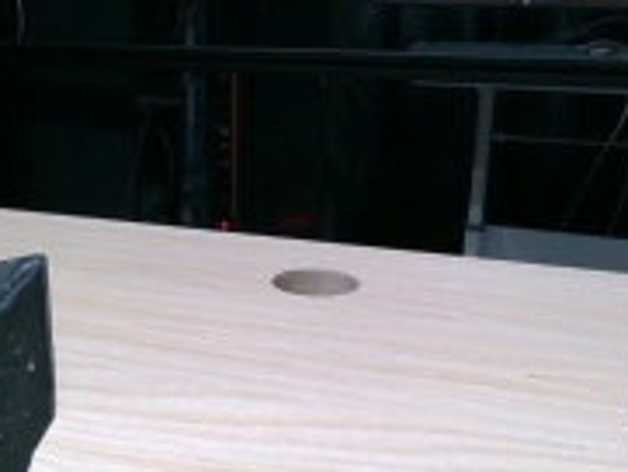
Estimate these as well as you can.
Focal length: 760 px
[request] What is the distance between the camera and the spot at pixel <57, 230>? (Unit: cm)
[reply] Approximately 51.7 cm.
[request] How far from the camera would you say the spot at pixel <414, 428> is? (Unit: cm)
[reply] About 27.5 cm from the camera.
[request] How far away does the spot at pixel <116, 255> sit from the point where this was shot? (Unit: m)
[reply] About 0.469 m from the camera.
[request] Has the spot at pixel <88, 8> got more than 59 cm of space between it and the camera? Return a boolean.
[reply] true
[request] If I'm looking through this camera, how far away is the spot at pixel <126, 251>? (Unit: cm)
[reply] About 47.5 cm from the camera.
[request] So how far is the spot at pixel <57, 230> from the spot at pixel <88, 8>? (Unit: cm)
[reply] My estimate is 92.8 cm.
